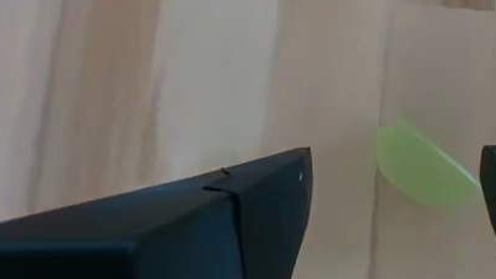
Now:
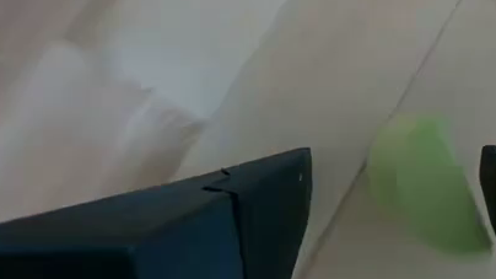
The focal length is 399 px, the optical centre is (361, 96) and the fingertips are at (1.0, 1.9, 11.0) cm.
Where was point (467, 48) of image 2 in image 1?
[412, 48]
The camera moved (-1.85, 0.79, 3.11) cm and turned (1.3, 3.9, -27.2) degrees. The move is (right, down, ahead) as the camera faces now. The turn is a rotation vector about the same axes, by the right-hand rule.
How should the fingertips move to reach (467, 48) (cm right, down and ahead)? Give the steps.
In image 1: (412, 48)
Lens distortion: small
With the camera's turn undone = (412, 48) rotated by (-1.3, -3.9, 27.2) degrees = (400, 79)
Parallax in x = 400 - 467 = -67 px
Pixels from centre = 400 - 361 = 39 px
Depth = (focal length × move right - pixels from centre × move ahead) / parallax = (399 × (-1.85) - 39 × 3.11) / (-67) = (-738.15 - 121.29) / (-67) = -859.44 / (-67) = 12.8 cm
Right of the camera = (x - centre x) × depth / focal length = (467 - 361) × 12.8 / 399 = 3.4 cm
Down from the camera = (y - centre y) × depth / focal length = (48 - 96) × 12.8 / 399 = -1.5 cm
From the fingertips = (right, down, depth) - fingertips = (3.4, -1.5, 12.8) - (1.0, 1.9, 11.0) = (2.4, -3.4, 1.8) cm
Between the fingers? no
